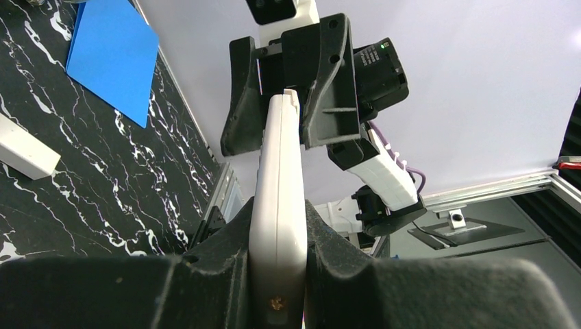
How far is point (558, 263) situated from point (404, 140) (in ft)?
9.76

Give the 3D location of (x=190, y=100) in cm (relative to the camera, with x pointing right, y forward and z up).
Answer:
(-24.8, 77.2, 17.5)

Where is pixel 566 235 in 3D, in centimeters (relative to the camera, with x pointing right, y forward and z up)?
(258.0, 268.2, -62.4)

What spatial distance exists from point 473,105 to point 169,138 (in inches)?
29.42

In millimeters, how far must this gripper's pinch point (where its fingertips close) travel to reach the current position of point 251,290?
69

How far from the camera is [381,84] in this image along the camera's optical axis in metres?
0.31

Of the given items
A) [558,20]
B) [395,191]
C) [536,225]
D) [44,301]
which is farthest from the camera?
[536,225]

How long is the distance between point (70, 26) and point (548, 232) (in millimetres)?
3877

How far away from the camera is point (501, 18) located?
25.07 inches

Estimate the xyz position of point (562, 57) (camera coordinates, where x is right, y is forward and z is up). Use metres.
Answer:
(0.643, 0.680, 0.256)

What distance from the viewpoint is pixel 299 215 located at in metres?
0.09

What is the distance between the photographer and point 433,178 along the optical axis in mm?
900

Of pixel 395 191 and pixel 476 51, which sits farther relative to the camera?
pixel 476 51

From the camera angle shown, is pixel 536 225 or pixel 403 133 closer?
pixel 403 133

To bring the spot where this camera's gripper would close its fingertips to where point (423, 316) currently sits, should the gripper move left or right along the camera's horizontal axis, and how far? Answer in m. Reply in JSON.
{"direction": "right", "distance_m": 0.017}

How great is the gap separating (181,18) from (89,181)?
18.06 inches

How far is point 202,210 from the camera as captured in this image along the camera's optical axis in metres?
0.68

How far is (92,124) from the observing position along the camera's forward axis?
41.8 cm

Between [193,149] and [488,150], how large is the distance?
0.81m

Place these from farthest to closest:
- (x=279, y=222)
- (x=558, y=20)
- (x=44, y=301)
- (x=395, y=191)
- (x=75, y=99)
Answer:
(x=558, y=20) → (x=395, y=191) → (x=75, y=99) → (x=279, y=222) → (x=44, y=301)

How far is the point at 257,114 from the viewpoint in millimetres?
249

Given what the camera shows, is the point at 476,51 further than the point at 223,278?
Yes

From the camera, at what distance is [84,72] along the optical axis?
42.2cm

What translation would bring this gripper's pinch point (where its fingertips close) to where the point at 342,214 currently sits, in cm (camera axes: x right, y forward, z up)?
(11.8, 44.3, -7.7)

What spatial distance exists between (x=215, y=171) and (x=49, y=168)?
490mm

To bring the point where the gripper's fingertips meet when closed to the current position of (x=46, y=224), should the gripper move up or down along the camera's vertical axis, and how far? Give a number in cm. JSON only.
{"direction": "down", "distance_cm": 4.5}

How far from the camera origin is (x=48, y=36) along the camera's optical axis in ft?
1.25
